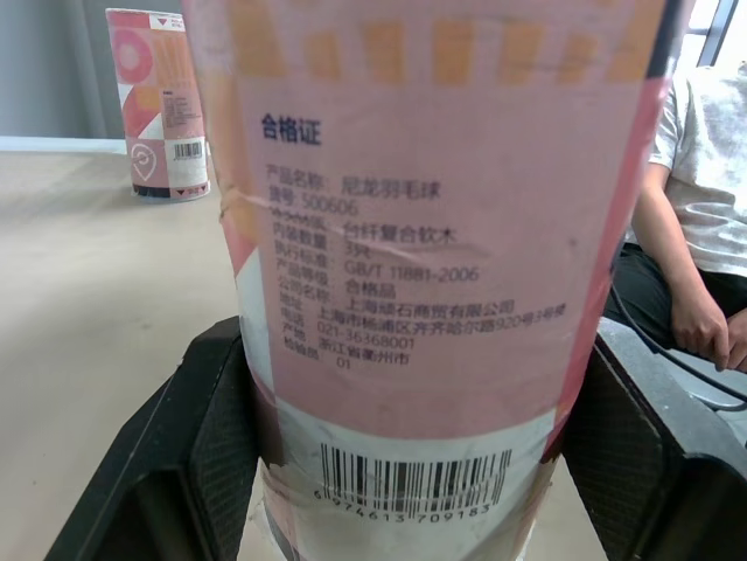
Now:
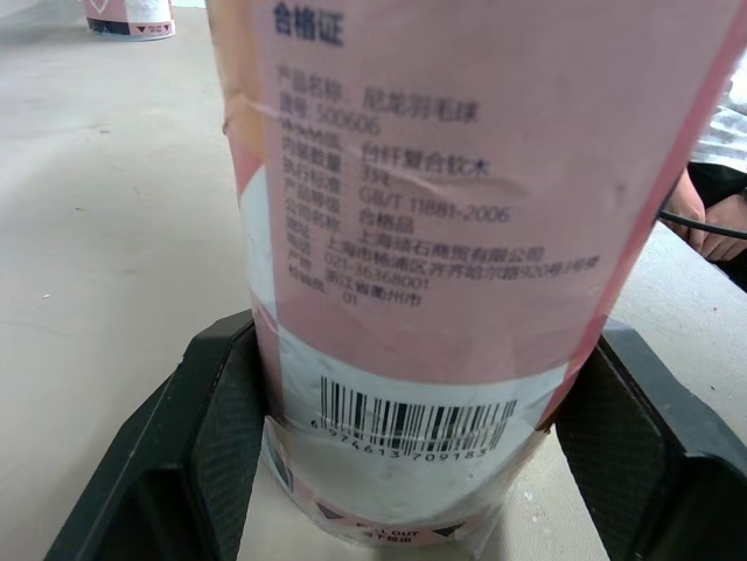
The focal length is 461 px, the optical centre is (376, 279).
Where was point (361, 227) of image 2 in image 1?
moved
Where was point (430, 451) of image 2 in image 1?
moved
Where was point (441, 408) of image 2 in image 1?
moved
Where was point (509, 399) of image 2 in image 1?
moved
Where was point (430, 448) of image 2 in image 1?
moved
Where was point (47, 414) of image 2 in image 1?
out of view
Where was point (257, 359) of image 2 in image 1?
on the gripper
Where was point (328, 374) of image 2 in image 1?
moved
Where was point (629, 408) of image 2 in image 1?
on the gripper
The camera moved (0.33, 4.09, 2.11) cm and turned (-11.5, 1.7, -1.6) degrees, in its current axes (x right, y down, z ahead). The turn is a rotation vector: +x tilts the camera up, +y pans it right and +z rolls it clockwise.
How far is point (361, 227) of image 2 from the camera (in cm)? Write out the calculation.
Match in image 1: it moved, so can't triangulate
Estimated depth: about 5.3 cm
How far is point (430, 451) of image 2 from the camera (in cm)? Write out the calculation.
Match in image 1: it moved, so can't triangulate
Estimated depth: about 6.6 cm
